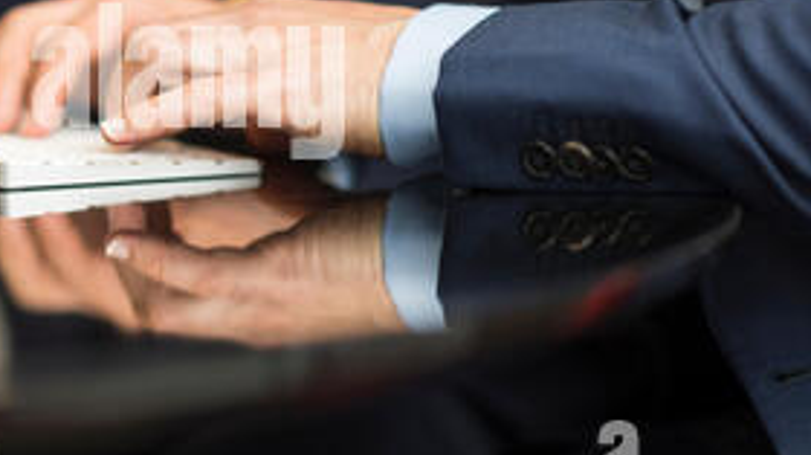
<question>How far does the white keyboard lie from the point of view of this shot? Roughly is fine.</question>
<answer>905 millimetres</answer>
<question>Any idea how far the white keyboard at pixel (15, 155) is from the shirt cuff at pixel (421, 82)? Roughly is fine.</question>
<answer>187 millimetres</answer>
